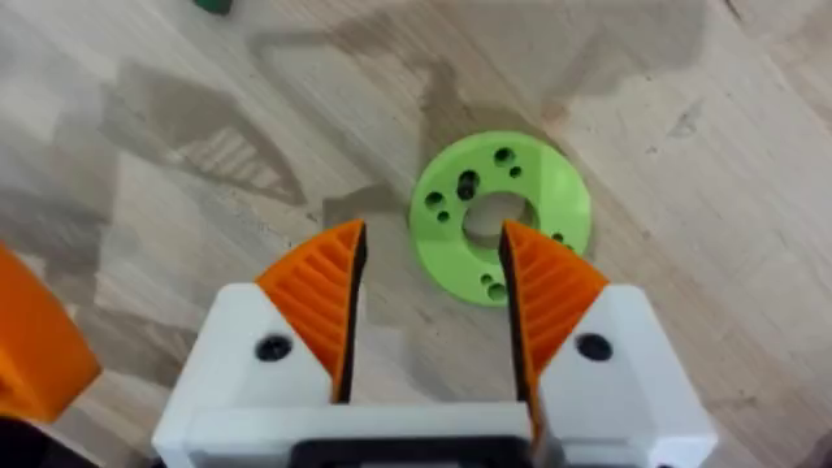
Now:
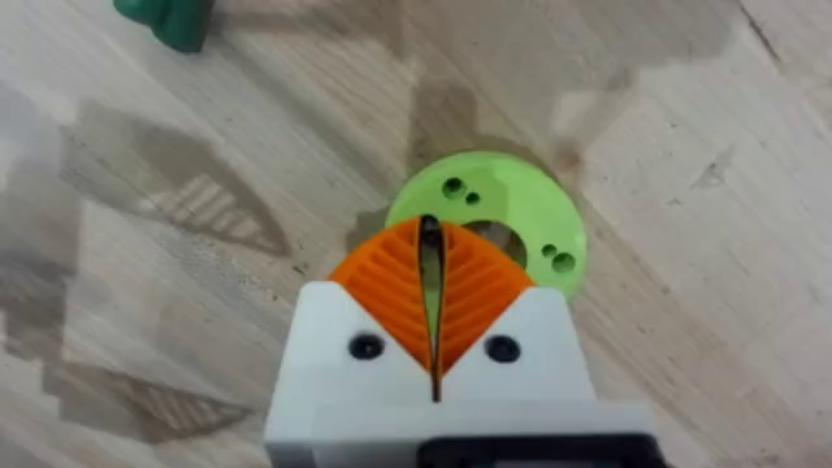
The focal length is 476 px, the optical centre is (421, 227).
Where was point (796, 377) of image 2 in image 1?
[769, 319]
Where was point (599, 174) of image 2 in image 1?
[583, 125]
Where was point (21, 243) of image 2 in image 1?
[62, 193]
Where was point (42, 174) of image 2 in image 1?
[83, 128]
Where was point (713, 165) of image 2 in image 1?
[685, 115]
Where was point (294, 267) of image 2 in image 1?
[308, 215]
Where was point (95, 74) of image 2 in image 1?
[134, 36]
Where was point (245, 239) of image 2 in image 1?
[264, 189]
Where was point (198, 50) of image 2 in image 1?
[225, 11]
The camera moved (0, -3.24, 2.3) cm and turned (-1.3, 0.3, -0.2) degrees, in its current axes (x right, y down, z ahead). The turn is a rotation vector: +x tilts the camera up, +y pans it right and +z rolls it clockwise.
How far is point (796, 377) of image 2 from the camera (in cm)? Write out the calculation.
In image 1: (769, 319)
Lens distortion: small
With the camera's turn undone = (769, 319) rotated by (1.3, -0.3, 0.2) degrees = (763, 309)
Parallax in y = 309 - 377 = -68 px
Pixels from centre = 309 - 227 = 82 px
Depth = (focal length * move down - pixels from centre * move ahead) / parallax = (476 * (-3.24) - 82 * 2.3) / (-68) = (-1542.24 - 188.6) / (-68) = -1730.84 / (-68) = 25.5 cm
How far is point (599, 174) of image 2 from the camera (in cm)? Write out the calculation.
In image 1: (583, 125)
Lens distortion: small
With the camera's turn undone = (583, 125) rotated by (1.3, -0.3, 0.2) degrees = (581, 114)
Parallax in y = 114 - 174 = -60 px
Pixels from centre = 114 - 227 = -113 px
Depth = (focal length * move down - pixels from centre * move ahead) / parallax = (476 * (-3.24) - (-113) * 2.3) / (-60) = (-1542.24 - (-259.9)) / (-60) = -1282.34 / (-60) = 21.4 cm
